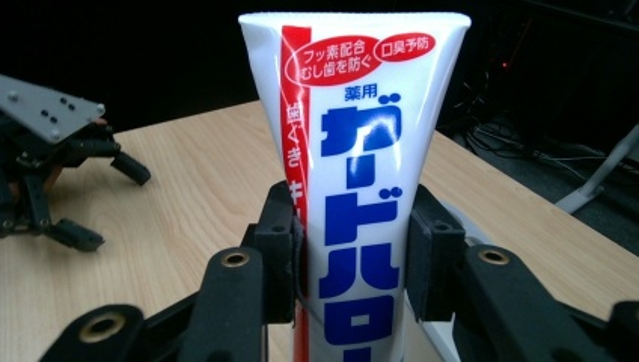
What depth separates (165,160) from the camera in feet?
1.347

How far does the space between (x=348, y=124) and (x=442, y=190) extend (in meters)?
0.376

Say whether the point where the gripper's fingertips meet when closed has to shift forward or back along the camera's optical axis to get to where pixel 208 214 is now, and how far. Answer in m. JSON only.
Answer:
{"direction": "forward", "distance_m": 0.240}

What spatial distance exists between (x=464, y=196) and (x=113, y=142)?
41.5 cm

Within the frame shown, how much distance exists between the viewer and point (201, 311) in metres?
0.054

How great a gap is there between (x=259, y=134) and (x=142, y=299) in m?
0.265

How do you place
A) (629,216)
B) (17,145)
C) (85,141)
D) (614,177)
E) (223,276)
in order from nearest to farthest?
(223,276)
(17,145)
(85,141)
(629,216)
(614,177)

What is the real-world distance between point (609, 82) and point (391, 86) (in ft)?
6.916

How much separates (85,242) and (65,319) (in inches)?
2.46

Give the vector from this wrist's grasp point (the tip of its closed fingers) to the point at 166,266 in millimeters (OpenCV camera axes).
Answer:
(-149, 70, 189)

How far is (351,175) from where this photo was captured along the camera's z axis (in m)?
0.079

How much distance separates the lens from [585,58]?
1492 millimetres

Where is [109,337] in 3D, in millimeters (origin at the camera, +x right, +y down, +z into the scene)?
(-33, 24, 51)

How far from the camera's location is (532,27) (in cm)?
169.4

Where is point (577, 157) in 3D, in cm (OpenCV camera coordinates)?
(135.8, -12.7, 169.5)

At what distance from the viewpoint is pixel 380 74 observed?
0.074 metres

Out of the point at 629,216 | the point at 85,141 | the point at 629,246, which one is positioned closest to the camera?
the point at 85,141

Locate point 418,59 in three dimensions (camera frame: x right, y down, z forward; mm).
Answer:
(23, -28, 73)

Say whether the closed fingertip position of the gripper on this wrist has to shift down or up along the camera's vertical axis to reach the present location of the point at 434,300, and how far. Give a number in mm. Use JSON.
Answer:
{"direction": "down", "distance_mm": 20}

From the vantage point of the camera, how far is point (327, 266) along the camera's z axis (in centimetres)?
8.4

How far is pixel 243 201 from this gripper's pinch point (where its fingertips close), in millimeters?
277

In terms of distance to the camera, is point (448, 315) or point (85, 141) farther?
point (85, 141)

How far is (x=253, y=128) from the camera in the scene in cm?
48.3

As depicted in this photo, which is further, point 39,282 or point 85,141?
point 85,141

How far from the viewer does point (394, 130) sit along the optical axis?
0.077 meters

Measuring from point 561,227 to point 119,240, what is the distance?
1.612 ft

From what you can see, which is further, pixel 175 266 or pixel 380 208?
pixel 175 266
